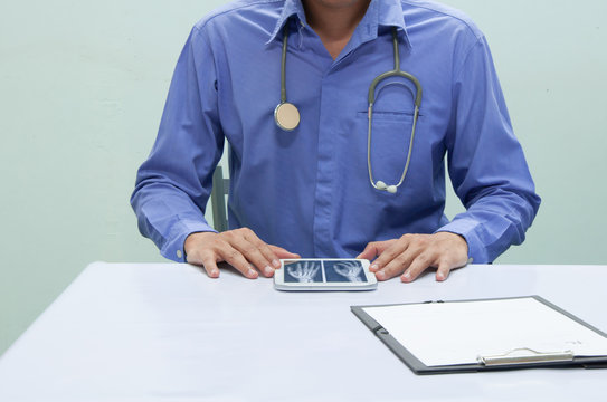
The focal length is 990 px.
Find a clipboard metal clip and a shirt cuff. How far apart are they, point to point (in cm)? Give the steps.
Clipboard metal clip: pixel (525, 357), depth: about 123.4 cm
Shirt cuff: pixel (470, 238), depth: about 167.5 cm
Offset in the image plane: about 13.2 cm
Depth offset = 167.5 - 123.4 = 44.1 cm
Total distance = sqrt(offset in the image plane^2 + depth offset^2) = sqrt(13.2^2 + 44.1^2) = 46.0 cm
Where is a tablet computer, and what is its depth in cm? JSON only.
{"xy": [324, 275], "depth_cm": 152.1}
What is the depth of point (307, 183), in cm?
194.8
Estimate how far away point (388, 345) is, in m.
1.286
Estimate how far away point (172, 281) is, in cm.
151.9
